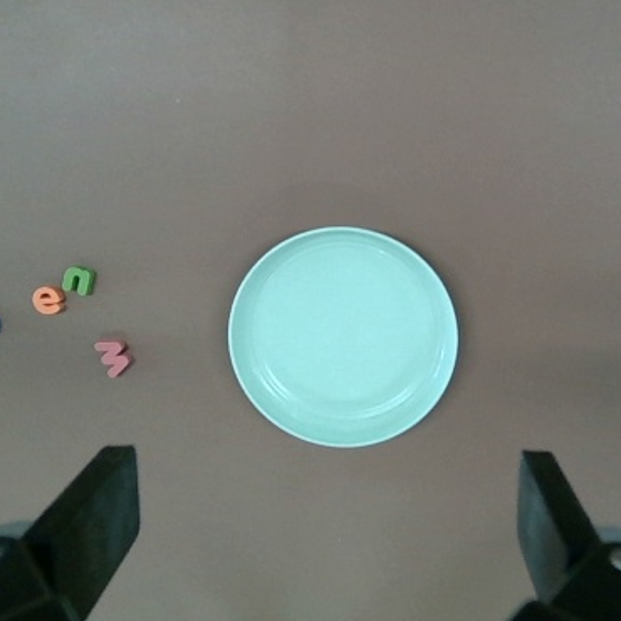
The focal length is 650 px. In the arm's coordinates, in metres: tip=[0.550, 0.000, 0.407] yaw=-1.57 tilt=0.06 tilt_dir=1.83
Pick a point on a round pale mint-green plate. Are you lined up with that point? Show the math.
Round pale mint-green plate: pixel (344, 326)
Spot straight below the gripper: (385, 240)
Offset right in the image ~ -0.038 m
Offset up in the image ~ -0.080 m
Image right, in the arm's axes = (cos(yaw), sin(yaw)) = (cos(-1.57), sin(-1.57)) = (0.001, -1.000)
Image up, in the arm's axes = (-sin(yaw), cos(yaw)) = (1.000, 0.001)
Move = offset right * image right + offset up * image up = -0.038 * (0.001, -1.000) + (-0.080) * (1.000, 0.001) = (-0.080, 0.038) m
Target = tip + move = (0.550, 0.000) + (-0.080, 0.038) = (0.470, 0.038) m
Distance to move = sqrt((-0.080)**2 + 0.038**2) = 0.089 m
Lined up (within 0.02 m)? 0.089 >= 0.02, so no
